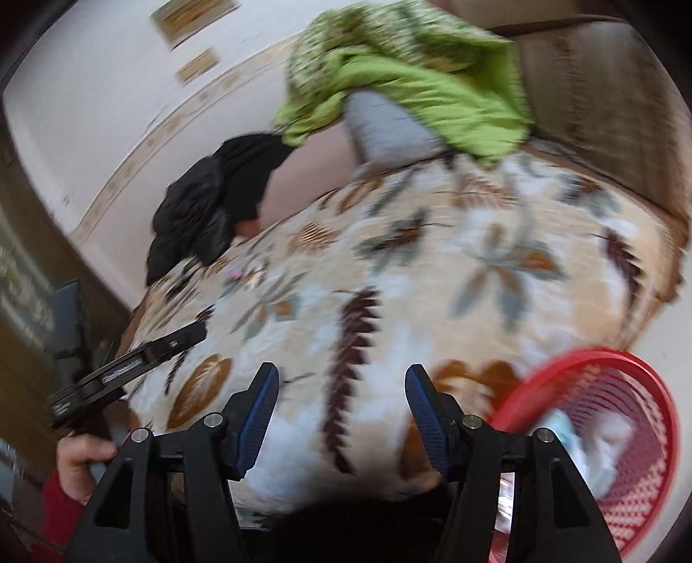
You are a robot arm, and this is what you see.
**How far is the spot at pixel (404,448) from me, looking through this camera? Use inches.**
About 8.3in

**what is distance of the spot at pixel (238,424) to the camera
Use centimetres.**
About 7.4cm

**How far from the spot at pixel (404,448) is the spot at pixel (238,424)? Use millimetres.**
About 189mm

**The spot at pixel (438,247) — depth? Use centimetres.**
About 34.5cm

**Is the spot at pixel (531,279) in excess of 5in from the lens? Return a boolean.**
True

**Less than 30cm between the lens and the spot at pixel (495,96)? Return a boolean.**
False

